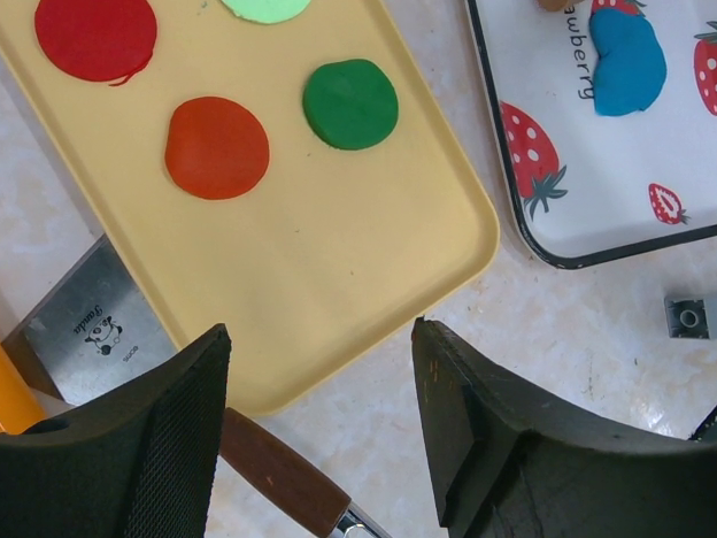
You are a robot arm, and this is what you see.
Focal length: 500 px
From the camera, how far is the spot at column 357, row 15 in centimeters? roughly 33.0 centimetres
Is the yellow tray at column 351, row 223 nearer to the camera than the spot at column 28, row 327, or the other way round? the spot at column 28, row 327
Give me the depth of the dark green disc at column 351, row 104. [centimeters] roughly 31.8 centimetres
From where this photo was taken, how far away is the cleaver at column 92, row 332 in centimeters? roughly 25.7 centimetres
